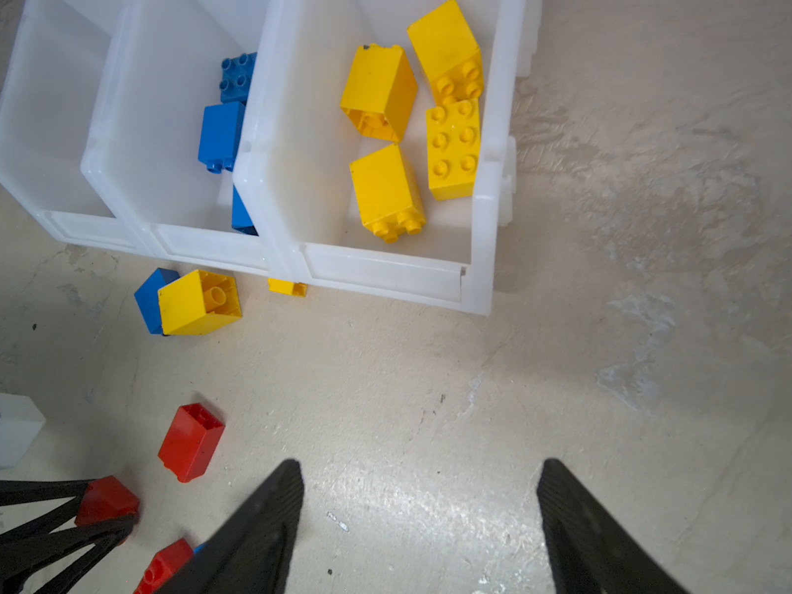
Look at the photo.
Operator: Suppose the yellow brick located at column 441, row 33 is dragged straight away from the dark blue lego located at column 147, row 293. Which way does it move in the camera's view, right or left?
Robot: right
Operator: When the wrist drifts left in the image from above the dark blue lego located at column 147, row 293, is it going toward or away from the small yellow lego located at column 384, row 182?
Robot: away from
